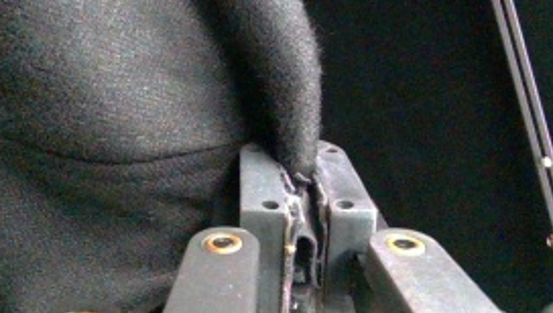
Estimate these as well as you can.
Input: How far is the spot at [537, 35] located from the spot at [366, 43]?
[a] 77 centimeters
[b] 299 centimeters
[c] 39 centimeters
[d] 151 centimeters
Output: [c] 39 centimeters
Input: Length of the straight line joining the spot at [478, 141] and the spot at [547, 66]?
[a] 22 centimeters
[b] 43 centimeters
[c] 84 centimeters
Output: [a] 22 centimeters
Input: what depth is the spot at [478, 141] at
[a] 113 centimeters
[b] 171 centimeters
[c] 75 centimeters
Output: [a] 113 centimeters
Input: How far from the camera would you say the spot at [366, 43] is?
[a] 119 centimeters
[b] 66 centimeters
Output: [a] 119 centimeters
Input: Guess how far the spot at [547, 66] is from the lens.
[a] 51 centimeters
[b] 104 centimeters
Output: [b] 104 centimeters
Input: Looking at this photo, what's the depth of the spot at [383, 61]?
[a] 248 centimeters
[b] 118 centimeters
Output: [b] 118 centimeters
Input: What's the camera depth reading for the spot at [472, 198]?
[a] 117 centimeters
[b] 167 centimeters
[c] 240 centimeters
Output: [a] 117 centimeters
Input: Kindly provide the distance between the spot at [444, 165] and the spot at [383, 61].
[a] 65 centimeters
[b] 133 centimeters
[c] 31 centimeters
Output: [c] 31 centimeters
